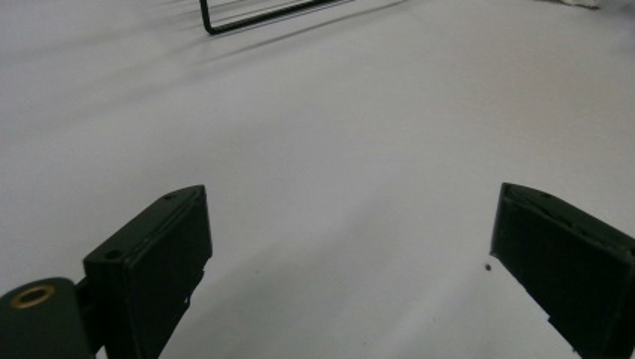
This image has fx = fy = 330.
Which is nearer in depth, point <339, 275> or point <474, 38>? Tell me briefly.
Closer: point <339, 275>
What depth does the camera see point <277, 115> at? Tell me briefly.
Its depth is about 18.4 cm.
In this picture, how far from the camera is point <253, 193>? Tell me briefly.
Estimated at 15.1 cm.
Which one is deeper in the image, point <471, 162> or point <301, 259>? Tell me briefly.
Point <471, 162> sits farther back.
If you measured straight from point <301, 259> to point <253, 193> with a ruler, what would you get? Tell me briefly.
Roughly 3.9 cm in a straight line.
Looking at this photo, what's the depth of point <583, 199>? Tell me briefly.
I'd estimate 17.7 cm.
